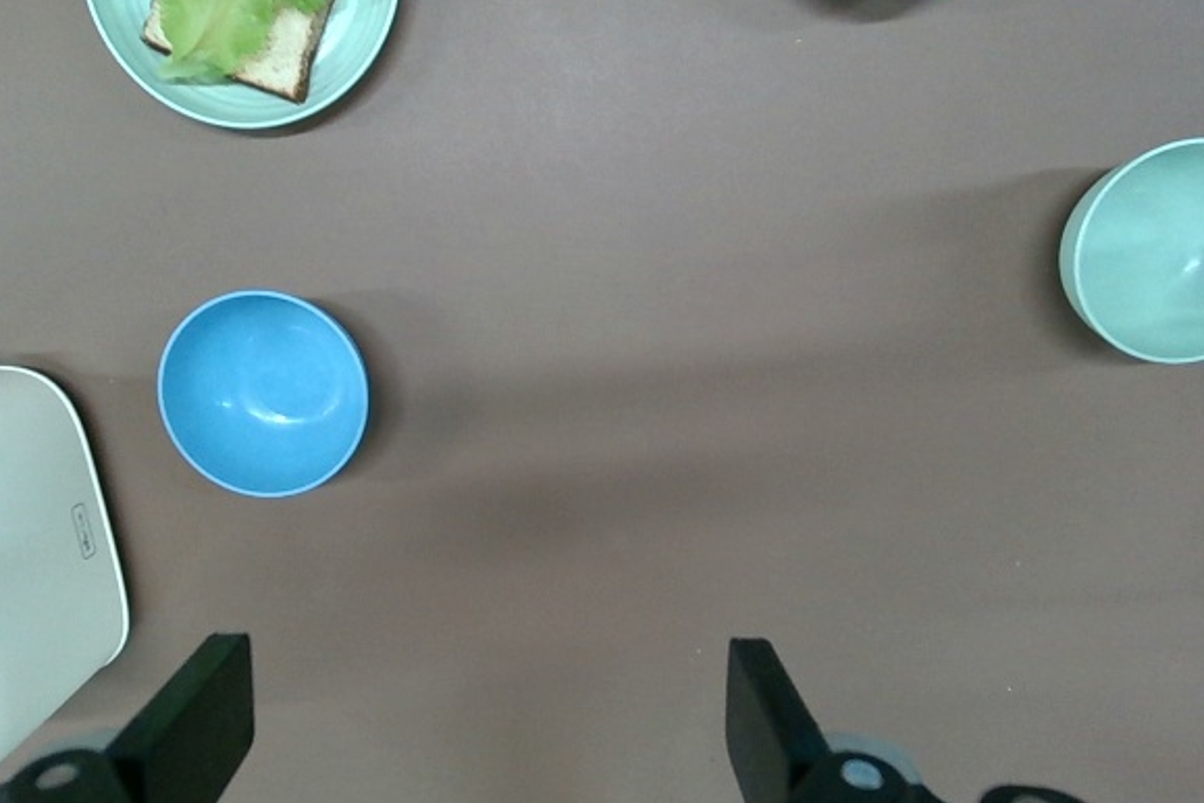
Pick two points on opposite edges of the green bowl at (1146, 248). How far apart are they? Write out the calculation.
Physical size ≈ 12.1 cm
Edge pixels: (1131, 161), (1131, 354)
Apparent size = 354 − 161 = 193 px
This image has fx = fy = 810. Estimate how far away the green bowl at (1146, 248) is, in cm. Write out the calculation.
Distance from the camera = focal length × physical size / apparent size = 810 × 12.1 / 193 = 50.8 cm
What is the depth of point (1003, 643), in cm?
58.2
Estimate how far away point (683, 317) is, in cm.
54.6
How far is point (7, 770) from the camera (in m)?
0.623
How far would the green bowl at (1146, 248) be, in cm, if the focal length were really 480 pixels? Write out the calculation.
Distance from the camera = focal length × physical size / apparent size = 480 × 12.1 / 193 = 30.1 cm
